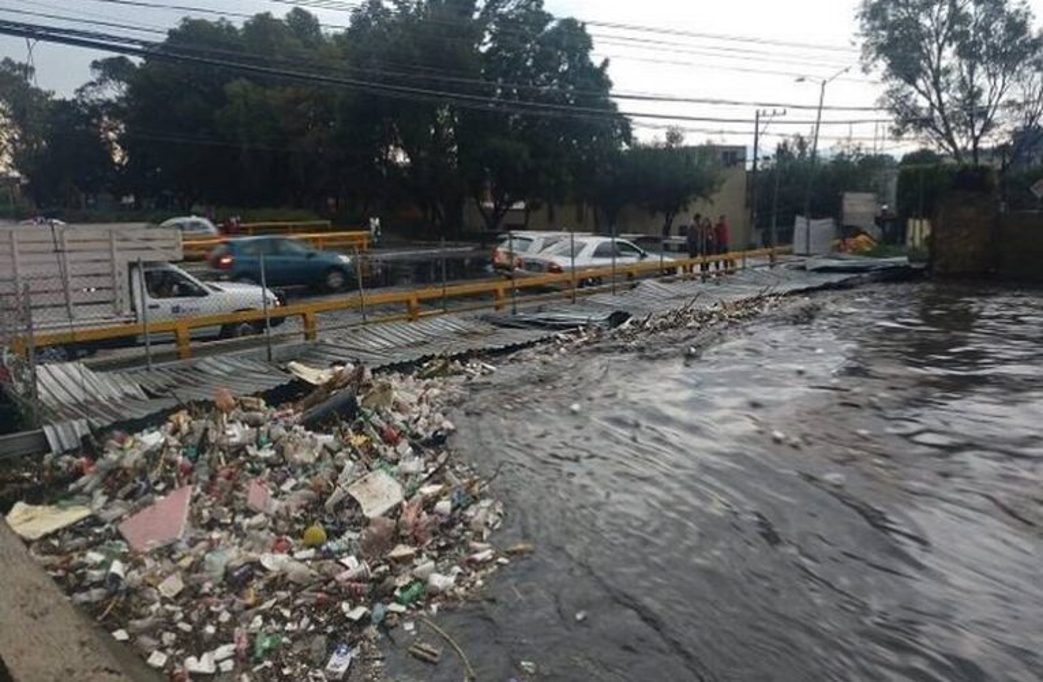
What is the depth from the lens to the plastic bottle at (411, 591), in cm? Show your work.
Edge pixels: (395, 601), (424, 584)
Real size parallel to the image plane: about 20.1 cm
Apparent size = sqrt((424 - 395)^2 + (601 - 584)^2) = 34 px
Focal length: about 820 px
Distance from the camera = focal length * real size / apparent size = 820 * 20.1 / 34 = 484.8 cm
